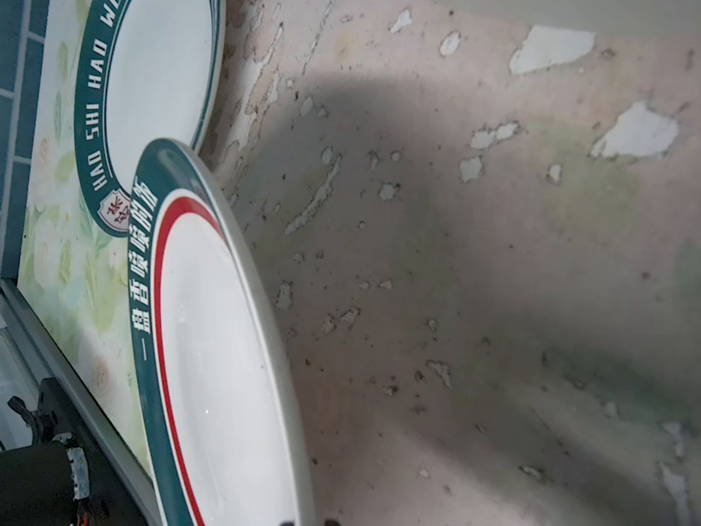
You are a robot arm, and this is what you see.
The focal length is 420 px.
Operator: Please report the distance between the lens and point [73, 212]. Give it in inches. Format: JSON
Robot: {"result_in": 13.6}
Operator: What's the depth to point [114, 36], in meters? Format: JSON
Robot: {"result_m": 0.290}
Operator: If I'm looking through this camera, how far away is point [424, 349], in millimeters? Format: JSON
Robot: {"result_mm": 147}
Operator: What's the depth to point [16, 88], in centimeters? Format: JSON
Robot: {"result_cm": 44.6}
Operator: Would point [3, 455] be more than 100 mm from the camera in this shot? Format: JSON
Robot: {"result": true}
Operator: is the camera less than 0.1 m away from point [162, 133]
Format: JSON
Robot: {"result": false}
